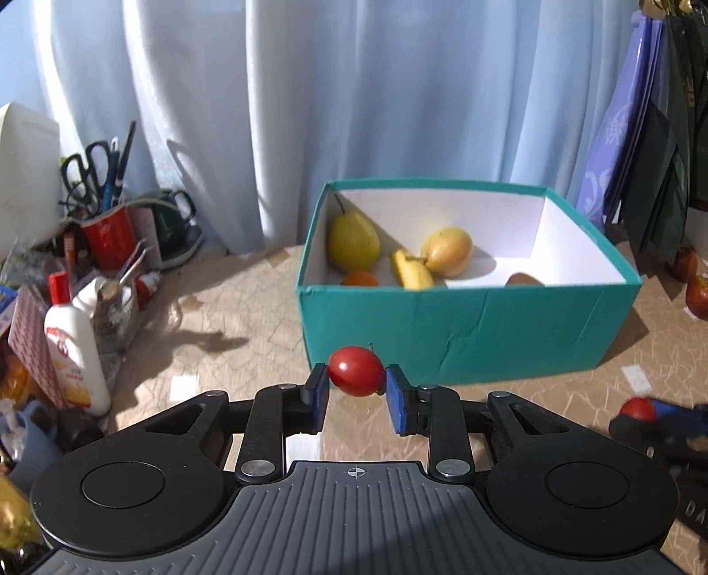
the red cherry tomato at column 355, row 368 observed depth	14 centimetres
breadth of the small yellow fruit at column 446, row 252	6 centimetres
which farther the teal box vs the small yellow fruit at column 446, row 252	The small yellow fruit
